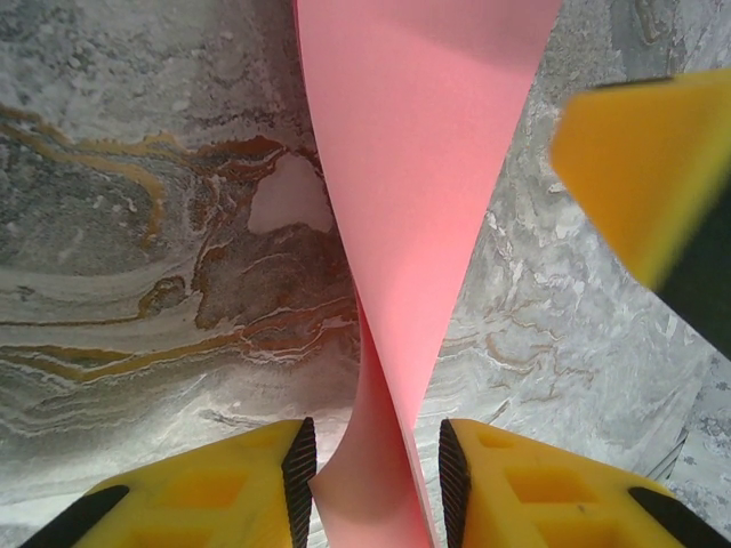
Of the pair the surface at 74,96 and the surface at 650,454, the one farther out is the surface at 650,454.
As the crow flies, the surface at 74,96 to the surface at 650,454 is 57.7 cm.
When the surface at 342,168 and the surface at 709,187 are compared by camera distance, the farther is the surface at 342,168.
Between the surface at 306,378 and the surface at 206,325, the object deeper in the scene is the surface at 306,378.
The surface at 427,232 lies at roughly 13.1 cm from the camera.
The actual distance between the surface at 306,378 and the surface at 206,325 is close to 3.5 cm.
